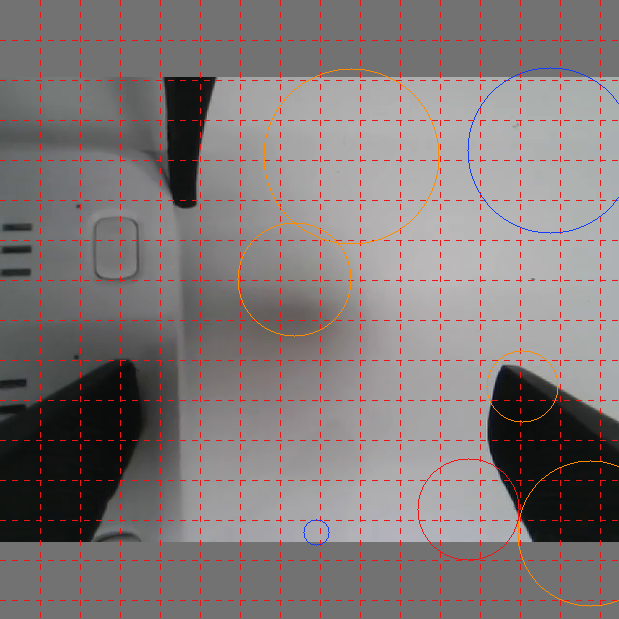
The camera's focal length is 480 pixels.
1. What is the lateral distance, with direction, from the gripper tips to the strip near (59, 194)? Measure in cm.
left: 7.0
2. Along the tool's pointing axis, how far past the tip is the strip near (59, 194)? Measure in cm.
3.3
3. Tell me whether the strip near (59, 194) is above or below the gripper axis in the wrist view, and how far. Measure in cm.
up: 5.2
